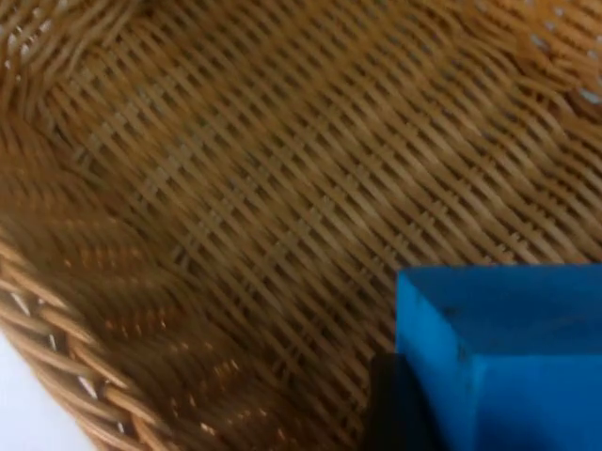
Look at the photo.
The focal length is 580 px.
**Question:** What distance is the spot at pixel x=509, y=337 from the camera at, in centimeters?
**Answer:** 8.5 cm

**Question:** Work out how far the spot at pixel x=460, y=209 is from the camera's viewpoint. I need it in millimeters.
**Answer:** 182 mm

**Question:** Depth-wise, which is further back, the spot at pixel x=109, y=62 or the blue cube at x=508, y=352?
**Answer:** the spot at pixel x=109, y=62

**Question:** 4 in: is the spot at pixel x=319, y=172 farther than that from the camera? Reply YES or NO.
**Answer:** YES

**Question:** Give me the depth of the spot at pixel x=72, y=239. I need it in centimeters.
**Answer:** 15.9 cm

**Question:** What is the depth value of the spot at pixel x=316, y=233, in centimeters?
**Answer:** 18.4 cm

